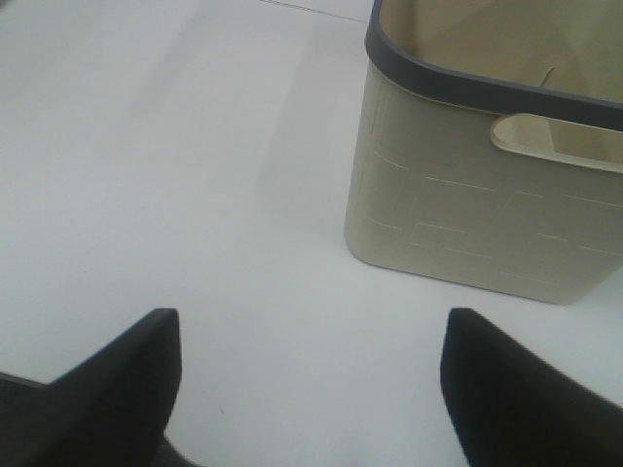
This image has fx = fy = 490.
Give the horizontal offset in the image from the fingertips to the beige basket @ (467, 223). In cm, please. Round it. Positive means left.
-12

In the approach direction, what's the distance between the fingertips and the beige basket @ (467, 223) (cm)? Round it.
22

